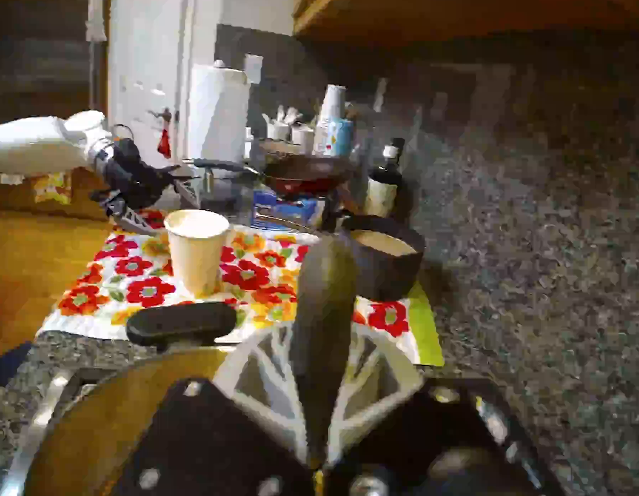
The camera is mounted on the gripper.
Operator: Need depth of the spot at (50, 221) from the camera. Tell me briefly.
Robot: From the viewpoint of this photo, the spot at (50, 221) is 217.3 cm away.
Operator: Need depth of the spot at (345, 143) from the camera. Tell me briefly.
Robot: From the viewpoint of this photo, the spot at (345, 143) is 100.2 cm away.
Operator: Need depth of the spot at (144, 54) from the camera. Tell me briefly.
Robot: From the viewpoint of this photo, the spot at (144, 54) is 161.6 cm away.
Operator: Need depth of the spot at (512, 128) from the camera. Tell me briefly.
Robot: From the viewpoint of this photo, the spot at (512, 128) is 50.4 cm away.
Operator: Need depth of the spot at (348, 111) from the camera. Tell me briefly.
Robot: From the viewpoint of this photo, the spot at (348, 111) is 139.7 cm away.
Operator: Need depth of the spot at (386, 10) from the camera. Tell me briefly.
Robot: From the viewpoint of this photo, the spot at (386, 10) is 57.0 cm away.
